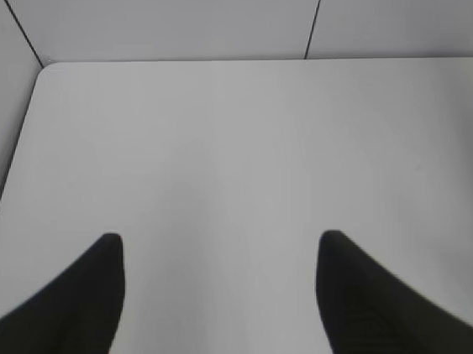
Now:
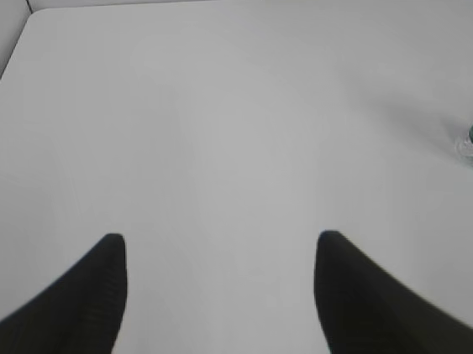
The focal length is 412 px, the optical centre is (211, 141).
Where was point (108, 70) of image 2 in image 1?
[127, 166]
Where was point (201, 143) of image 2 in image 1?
[228, 287]
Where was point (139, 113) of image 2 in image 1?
[160, 235]
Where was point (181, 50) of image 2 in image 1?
[207, 139]
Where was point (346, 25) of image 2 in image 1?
[399, 111]
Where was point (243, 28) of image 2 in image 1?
[279, 108]
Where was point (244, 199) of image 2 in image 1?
out of view
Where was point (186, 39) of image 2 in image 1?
[214, 121]
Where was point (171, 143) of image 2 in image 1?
[196, 284]
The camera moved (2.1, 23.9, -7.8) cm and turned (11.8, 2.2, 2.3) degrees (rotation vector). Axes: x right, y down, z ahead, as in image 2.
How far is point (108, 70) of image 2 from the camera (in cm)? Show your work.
In image 1: (127, 166)
Lens distortion: small
With the camera's turn undone = (127, 166) rotated by (-11.8, -2.2, -2.3) degrees = (110, 258)
Disparity in y = 258 - 70 = 188 px
Pixels from centre = 258 - 141 = 117 px
Depth = (focal length * move down - pixels from centre * move ahead) / disparity = (412 * 23.9 - 117 * (-7.8)) / 188 = (9846.8 - (-912.6)) / 188 = 10759.4 / 188 = 57.2 cm
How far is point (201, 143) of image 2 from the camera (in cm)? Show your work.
In image 1: (228, 287)
Lens distortion: small
With the camera's turn undone = (228, 287) rotated by (-11.8, -2.2, -2.3) degrees = (221, 391)
Disparity in y = 391 - 143 = 248 px
Pixels from centre = 391 - 141 = 250 px
Depth = (focal length * move down - pixels from centre * move ahead) / disparity = (412 * 23.9 - 250 * (-7.8)) / 248 = (9846.8 - (-1950)) / 248 = 11796.8 / 248 = 47.6 cm
